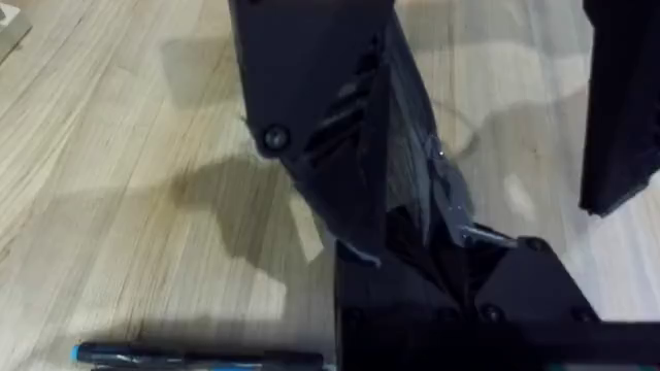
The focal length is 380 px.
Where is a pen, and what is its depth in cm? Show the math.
Pixel: (196, 355)
Endpoints: (71, 356), (323, 356)
Size in pixels = 323 − 71 = 252 px
Real size ≈ 12.8 cm
Depth = focal length × real size / size in pixels = 380 × 12.8 / 252 = 19.3 cm
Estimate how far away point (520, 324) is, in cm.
10.9
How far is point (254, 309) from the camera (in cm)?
22.4
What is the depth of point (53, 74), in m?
0.261
